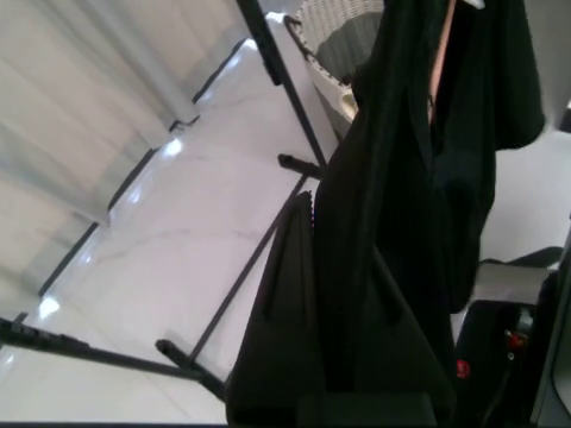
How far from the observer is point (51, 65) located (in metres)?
1.238

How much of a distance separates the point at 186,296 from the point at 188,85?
0.903 m

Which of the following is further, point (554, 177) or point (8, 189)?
point (8, 189)

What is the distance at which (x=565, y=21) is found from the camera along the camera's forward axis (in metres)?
1.294

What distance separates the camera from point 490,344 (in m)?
0.706

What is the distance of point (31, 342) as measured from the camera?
0.616 meters

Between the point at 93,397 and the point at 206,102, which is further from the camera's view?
the point at 206,102

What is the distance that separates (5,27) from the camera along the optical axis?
43.28 inches

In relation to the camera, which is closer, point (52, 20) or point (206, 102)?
point (52, 20)

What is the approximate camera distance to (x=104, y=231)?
1503mm

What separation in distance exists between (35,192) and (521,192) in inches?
59.24

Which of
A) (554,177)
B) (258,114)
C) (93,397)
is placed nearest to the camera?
(554,177)

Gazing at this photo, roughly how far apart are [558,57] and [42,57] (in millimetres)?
1635

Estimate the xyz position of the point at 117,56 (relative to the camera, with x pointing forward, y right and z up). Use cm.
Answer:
(133.9, -58.4, 54.8)

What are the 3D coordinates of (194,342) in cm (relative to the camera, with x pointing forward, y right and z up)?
(116.1, -27.2, -38.7)

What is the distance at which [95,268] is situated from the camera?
4.689 feet

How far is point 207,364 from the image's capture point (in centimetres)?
111.3

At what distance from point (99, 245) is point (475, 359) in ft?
4.340

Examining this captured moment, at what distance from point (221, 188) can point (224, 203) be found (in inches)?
2.78

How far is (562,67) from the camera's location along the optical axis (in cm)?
121.3

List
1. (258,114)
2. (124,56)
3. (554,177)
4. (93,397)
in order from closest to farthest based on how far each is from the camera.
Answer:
(554,177), (93,397), (124,56), (258,114)

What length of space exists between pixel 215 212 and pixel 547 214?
998mm

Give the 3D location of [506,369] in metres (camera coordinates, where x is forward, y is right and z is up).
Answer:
(0.719, 0.410, -0.289)
